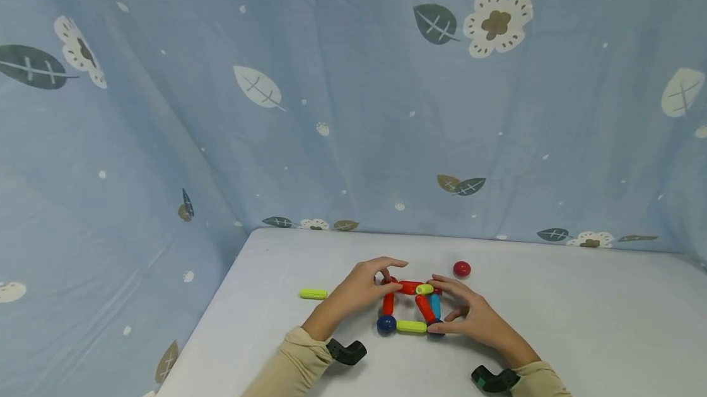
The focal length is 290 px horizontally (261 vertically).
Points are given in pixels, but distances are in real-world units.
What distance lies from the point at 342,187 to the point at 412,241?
22.7 centimetres

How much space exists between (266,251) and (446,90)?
0.522 m

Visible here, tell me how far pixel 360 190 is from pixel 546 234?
16.92 inches

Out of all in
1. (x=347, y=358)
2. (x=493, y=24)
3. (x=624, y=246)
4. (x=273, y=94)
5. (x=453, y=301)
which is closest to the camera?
(x=493, y=24)

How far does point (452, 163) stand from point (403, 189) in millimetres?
111

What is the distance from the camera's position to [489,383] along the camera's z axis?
16.24 inches

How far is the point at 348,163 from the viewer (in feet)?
1.772

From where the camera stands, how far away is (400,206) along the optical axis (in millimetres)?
607

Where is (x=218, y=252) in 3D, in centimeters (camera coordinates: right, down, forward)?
(-29.0, 12.9, 64.7)

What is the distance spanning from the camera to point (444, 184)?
53.4cm

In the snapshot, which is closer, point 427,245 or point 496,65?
point 496,65

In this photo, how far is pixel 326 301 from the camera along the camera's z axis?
46.1cm

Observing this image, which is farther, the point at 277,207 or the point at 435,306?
the point at 277,207

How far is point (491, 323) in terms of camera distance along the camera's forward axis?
0.441 m

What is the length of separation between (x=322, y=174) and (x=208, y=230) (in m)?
0.274

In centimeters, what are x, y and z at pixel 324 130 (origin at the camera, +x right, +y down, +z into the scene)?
(-4.8, -12.8, 49.9)

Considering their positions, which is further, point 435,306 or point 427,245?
point 427,245

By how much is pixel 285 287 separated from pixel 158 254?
0.775 feet

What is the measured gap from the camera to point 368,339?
50.3 cm

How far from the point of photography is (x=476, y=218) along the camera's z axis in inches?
23.79

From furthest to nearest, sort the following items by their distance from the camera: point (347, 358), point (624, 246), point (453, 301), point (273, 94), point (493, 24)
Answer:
point (624, 246)
point (453, 301)
point (273, 94)
point (347, 358)
point (493, 24)

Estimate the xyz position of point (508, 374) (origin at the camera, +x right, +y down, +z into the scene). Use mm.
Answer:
(231, 291, 416)

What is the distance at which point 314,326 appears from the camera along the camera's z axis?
1.394 ft
